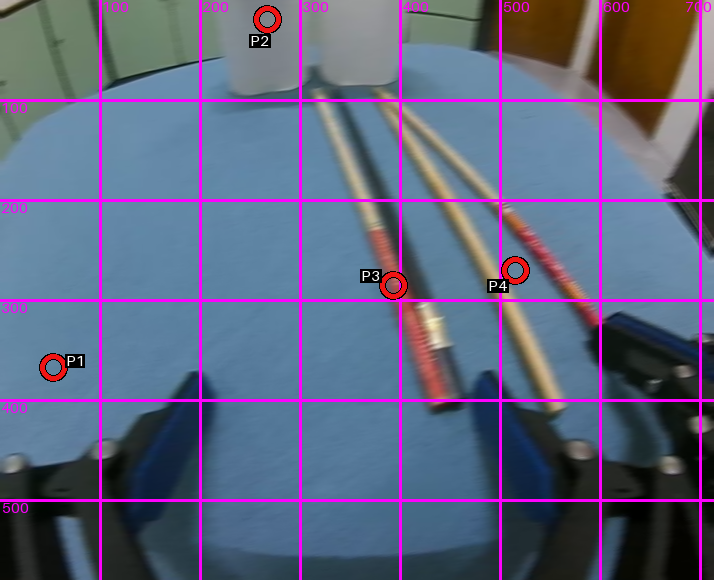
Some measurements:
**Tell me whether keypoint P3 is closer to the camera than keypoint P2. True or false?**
true

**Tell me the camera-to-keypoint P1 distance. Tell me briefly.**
The camera sees keypoint P1 at a depth of 112mm.

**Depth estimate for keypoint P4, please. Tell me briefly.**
Keypoint P4 sits 151mm from the camera.

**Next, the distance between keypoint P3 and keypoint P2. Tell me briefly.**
A string stretched from keypoint P3 to keypoint P2 would measure 208mm.

